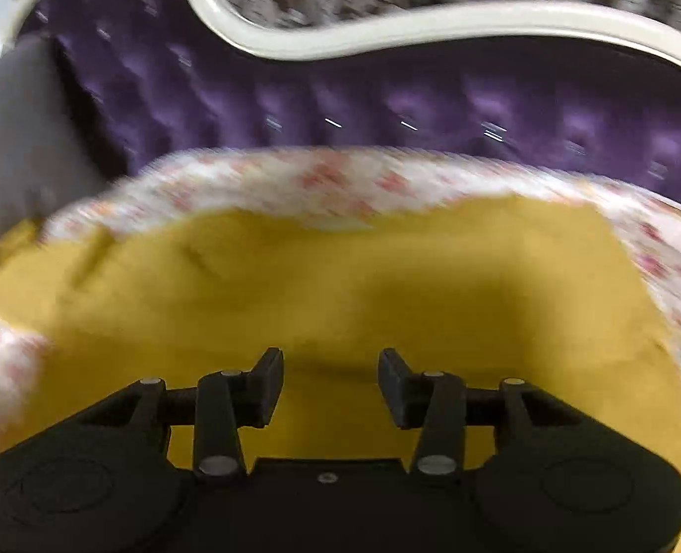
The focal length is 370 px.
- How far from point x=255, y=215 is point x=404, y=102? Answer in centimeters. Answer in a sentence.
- The Euclidean distance from point x=404, y=102 to point x=255, y=215 measures 20.7 cm.
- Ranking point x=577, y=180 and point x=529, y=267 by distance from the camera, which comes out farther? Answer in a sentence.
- Out of point x=577, y=180 and point x=529, y=267, the one further from the camera is point x=577, y=180.
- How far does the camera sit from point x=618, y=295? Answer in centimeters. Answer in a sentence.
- From the look of it, point x=618, y=295 is 17.7 cm from the camera.
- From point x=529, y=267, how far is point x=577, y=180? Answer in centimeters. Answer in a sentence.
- The straight-line distance between point x=529, y=267 and point x=577, y=180 is 14.6 cm.
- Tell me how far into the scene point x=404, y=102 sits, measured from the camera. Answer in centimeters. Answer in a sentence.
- From the look of it, point x=404, y=102 is 37.0 cm from the camera.
